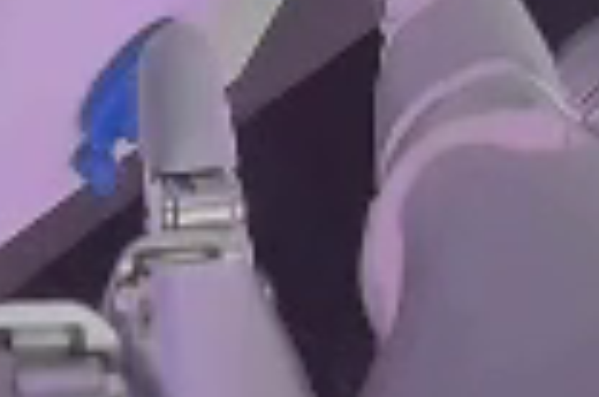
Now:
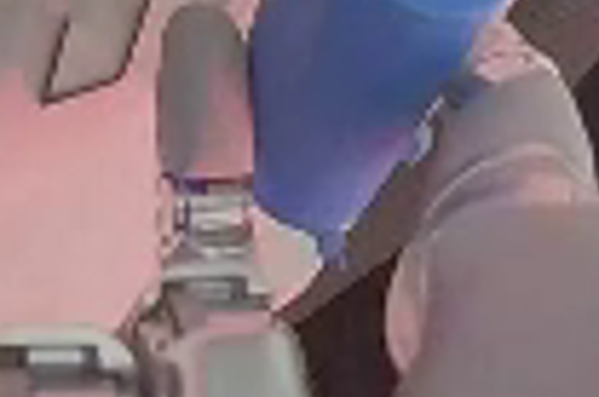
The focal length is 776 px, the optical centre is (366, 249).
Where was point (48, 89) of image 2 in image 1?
out of view
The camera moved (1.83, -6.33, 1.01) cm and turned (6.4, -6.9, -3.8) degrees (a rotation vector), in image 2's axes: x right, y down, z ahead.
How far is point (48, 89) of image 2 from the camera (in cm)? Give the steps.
Match in image 1: out of view, so can't triangulate
Depth by eye ≈ 12.6 cm
